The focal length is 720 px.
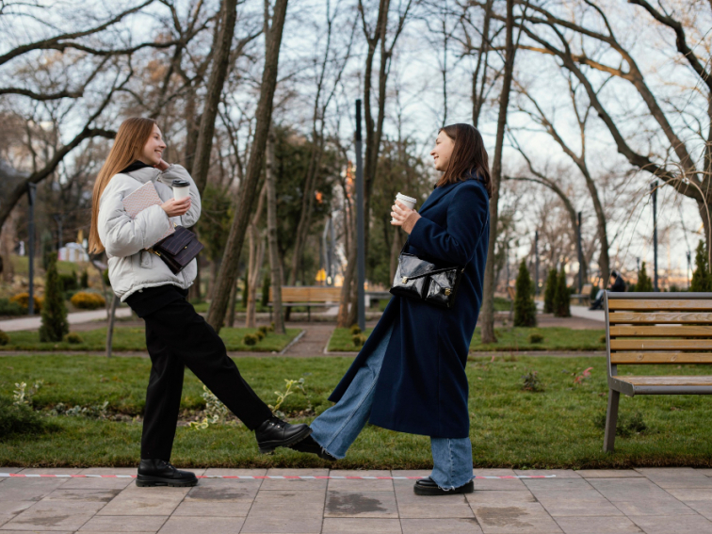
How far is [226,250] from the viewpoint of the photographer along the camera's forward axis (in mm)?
7642

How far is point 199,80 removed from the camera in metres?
15.2

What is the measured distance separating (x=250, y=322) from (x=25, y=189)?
9.57 m

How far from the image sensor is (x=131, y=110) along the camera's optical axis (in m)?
19.0

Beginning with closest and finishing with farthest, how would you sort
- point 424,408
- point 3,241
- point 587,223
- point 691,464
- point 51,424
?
point 424,408
point 691,464
point 51,424
point 3,241
point 587,223

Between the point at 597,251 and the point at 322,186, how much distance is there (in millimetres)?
32223

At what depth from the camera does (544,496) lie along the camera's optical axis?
3.54 meters

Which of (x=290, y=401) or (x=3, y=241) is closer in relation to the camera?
(x=290, y=401)

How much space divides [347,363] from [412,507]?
6.04 meters

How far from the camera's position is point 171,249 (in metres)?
3.53

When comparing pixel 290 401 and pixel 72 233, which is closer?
pixel 290 401

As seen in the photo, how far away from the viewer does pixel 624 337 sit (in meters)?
4.43

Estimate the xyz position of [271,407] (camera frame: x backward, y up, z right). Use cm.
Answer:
(-591, -116, -69)

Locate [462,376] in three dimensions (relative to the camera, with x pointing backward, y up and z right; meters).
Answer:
(-3.45, -0.53, 0.52)

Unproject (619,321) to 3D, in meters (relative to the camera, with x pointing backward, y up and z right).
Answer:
(-4.39, -0.34, 1.62)

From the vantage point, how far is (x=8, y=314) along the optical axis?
21292mm

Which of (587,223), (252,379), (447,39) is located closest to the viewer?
(252,379)

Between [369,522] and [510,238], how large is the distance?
1561 inches

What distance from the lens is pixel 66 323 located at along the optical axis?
1316cm

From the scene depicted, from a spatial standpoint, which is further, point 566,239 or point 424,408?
point 566,239

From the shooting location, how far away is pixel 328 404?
6.18 meters

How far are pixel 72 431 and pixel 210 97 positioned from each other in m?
4.13

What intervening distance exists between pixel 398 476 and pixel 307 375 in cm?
398
